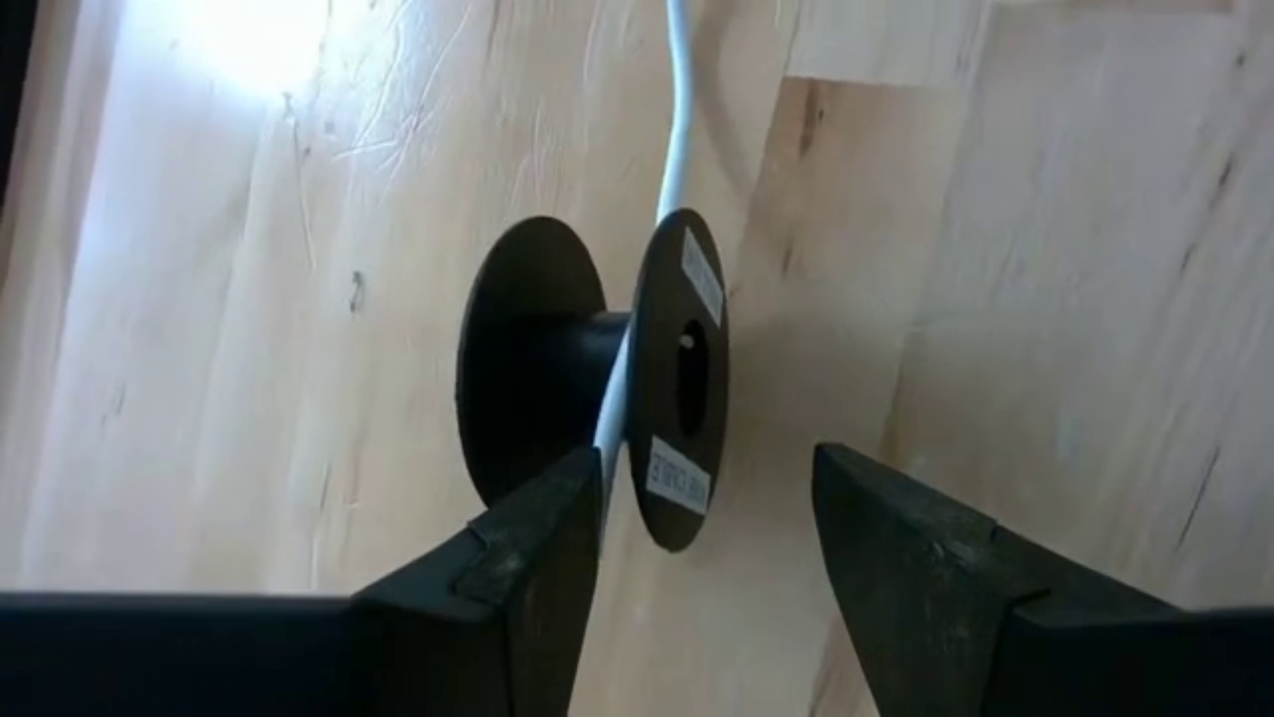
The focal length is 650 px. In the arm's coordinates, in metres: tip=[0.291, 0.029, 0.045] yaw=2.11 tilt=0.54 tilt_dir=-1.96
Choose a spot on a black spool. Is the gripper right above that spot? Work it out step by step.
Black spool: pixel (677, 379)
Where the gripper would land: (756, 456)
Gap right in the picture ≈ -0.007 m
Gap up in the picture ≈ 0.017 m
Picture right, in the arm's axes = (cos(yaw), sin(yaw)) = (cos(2.11), sin(2.11)) = (-0.513, 0.858)
Picture up, in the arm's axes = (-sin(yaw), cos(yaw)) = (-0.858, -0.513)
Move = gap right × picture right + gap up × picture up = -0.007 × (-0.513, 0.858) + 0.017 × (-0.858, -0.513) = (-0.011, -0.015) m
Goal = tip + move = (0.291, 0.029) + (-0.011, -0.015) = (0.280, 0.014) m
Length of the move = √((-0.011)² + (-0.015)²) = 0.019 m
Lined up (within 0.02 m)? 0.019 < 0.02, so yes
